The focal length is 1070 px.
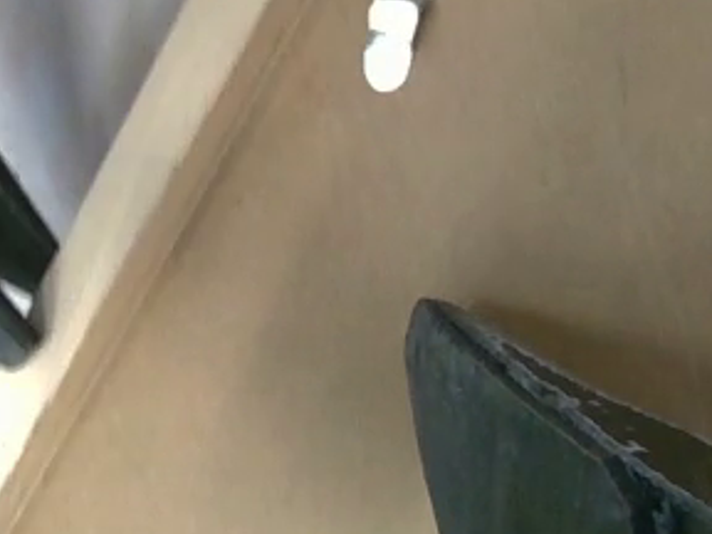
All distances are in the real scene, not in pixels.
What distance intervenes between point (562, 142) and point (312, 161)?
0.128ft

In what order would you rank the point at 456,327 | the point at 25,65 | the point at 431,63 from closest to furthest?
the point at 456,327 < the point at 431,63 < the point at 25,65

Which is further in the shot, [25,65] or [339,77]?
[25,65]

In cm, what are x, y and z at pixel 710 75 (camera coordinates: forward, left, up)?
(14.5, -4.4, 2.5)

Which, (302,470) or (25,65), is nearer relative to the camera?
(302,470)

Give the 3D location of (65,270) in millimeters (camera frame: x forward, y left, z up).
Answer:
(190, 53, -1)

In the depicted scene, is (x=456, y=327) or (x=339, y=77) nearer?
(x=456, y=327)

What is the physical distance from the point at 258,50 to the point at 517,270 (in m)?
0.052

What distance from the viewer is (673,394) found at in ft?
0.492

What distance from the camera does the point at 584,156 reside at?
0.153 metres

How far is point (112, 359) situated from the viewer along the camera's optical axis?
0.648 ft

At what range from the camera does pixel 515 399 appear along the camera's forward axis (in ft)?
0.378

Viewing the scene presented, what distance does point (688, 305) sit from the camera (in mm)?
149

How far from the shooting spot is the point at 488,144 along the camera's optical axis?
15.9cm

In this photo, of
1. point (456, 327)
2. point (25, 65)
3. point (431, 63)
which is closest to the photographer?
point (456, 327)

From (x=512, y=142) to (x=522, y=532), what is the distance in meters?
0.062

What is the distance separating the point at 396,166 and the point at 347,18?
0.024 meters

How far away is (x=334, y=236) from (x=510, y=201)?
1.13 inches

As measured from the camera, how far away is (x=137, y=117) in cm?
17.8

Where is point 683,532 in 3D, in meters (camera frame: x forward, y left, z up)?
(0.084, -0.023, -0.019)

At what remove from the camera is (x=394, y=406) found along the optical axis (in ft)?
0.557

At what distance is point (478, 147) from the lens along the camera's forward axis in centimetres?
15.9

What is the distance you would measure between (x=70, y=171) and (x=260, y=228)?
56 mm
